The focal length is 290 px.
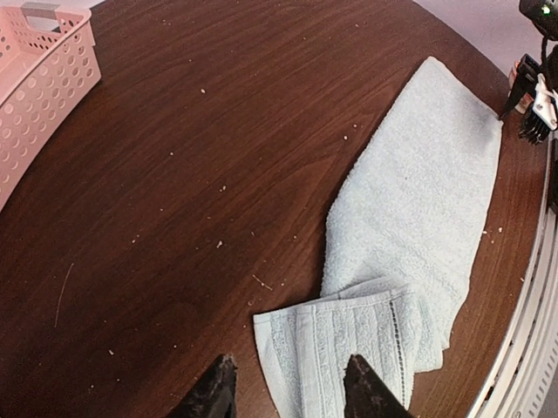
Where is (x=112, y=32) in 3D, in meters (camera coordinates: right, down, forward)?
(-0.226, -0.242, 0.284)

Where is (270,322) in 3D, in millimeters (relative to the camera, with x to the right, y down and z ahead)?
(-11, 77, 207)

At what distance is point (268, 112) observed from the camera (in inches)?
10.81

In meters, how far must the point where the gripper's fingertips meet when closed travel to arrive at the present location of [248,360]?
0.119

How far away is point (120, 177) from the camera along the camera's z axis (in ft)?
0.736

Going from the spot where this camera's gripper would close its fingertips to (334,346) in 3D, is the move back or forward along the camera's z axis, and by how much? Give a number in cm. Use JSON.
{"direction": "forward", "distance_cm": 9.4}

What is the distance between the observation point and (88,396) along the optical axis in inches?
6.31

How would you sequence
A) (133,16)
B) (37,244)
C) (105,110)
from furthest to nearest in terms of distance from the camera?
(133,16), (105,110), (37,244)

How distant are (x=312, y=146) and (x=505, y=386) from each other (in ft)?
1.087

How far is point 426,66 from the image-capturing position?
35.8cm

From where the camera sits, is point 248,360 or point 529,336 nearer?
point 248,360

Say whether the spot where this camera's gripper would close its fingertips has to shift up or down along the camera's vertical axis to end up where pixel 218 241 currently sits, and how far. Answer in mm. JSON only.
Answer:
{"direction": "up", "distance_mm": 35}

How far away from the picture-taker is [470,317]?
0.240 metres

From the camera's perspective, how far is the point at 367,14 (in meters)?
0.388

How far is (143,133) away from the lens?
0.242 meters

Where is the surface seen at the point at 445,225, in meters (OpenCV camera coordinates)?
(0.161, 0.008, 0.267)

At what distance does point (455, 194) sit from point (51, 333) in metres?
0.407

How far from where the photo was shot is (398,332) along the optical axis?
0.177 metres

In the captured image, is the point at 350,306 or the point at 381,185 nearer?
the point at 350,306

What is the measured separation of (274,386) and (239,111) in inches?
9.52

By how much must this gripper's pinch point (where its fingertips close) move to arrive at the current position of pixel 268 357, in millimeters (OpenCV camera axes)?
(-14, 49, 105)

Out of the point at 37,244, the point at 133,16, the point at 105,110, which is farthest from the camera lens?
the point at 133,16

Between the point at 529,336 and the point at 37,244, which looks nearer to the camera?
the point at 37,244

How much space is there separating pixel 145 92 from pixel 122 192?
11.4 cm

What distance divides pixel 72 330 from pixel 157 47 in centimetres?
30.9

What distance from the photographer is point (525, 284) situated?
0.268 metres

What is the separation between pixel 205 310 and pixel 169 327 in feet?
0.100
